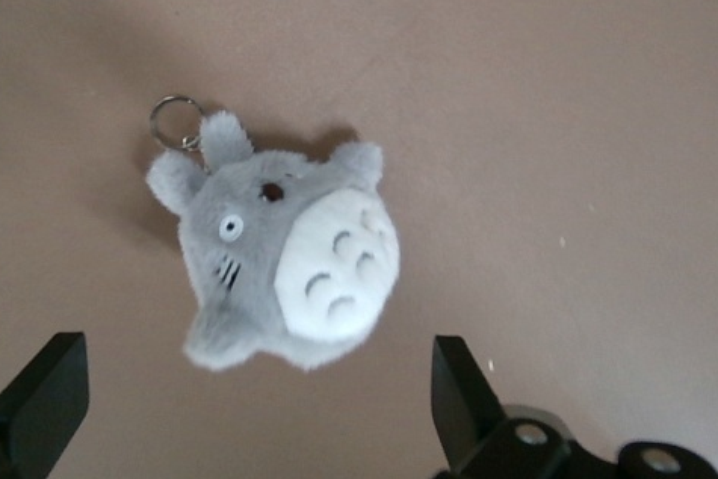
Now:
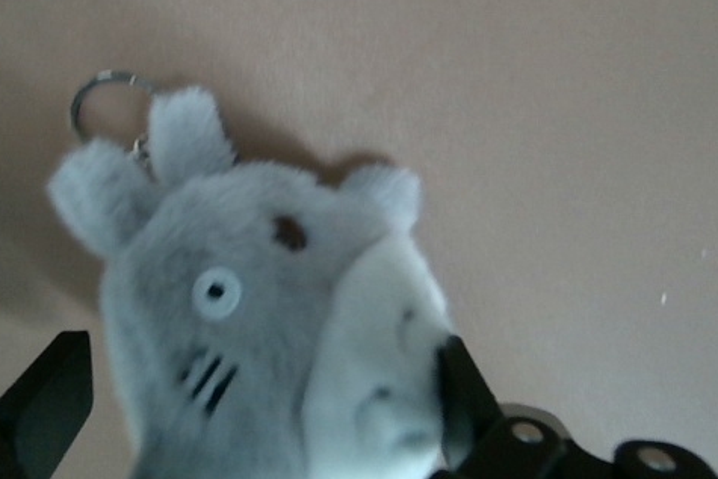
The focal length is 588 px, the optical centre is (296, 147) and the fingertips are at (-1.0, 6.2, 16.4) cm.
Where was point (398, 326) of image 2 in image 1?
[334, 239]
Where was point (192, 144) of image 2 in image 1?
[224, 145]
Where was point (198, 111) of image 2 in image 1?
[226, 125]
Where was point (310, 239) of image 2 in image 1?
[284, 194]
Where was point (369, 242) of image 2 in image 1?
[322, 194]
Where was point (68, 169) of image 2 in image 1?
[154, 169]
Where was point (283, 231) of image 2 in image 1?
[266, 192]
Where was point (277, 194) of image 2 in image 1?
[270, 170]
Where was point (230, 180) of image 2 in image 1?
[242, 164]
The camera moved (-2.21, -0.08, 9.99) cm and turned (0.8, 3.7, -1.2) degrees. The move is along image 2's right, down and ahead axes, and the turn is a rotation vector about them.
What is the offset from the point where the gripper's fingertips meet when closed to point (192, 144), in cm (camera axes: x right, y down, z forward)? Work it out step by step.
Same point in image 1: (224, 145)
Lens distortion: small
With the camera's turn undone = (224, 145) rotated by (-0.8, -3.7, 1.2) degrees = (185, 151)
Parallax in x = 185 - 192 = -7 px, too small to triangulate
Estimated depth ~ 15.3 cm
Right of the camera = (x - centre x) * depth / focal length = (192 - 296) * 15.3 / 588 = -2.7 cm
Down from the camera = (y - centre y) * depth / focal length = (144 - 147) * 15.3 / 588 = -0.1 cm
From the fingertips = (right, down, depth) - fingertips = (-2.7, -0.1, 15.3) - (-1.0, 6.2, 16.4) = (-1.7, -6.3, -1.1) cm
Between the fingers? no
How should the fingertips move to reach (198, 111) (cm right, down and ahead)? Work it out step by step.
Same point in image 1: (226, 125)
Lens distortion: small, but there's too little parallax to triangulate reliably
Estimated depth ~ 15.3 cm
Right of the camera = (x - centre x) * depth / focal length = (198 - 296) * 15.3 / 588 = -2.6 cm
Down from the camera = (y - centre y) * depth / focal length = (111 - 147) * 15.3 / 588 = -0.9 cm
From the fingertips = (right, down, depth) - fingertips = (-2.6, -0.9, 15.3) - (-1.0, 6.2, 16.4) = (-1.6, -7.1, -1.1) cm
Between the fingers? no
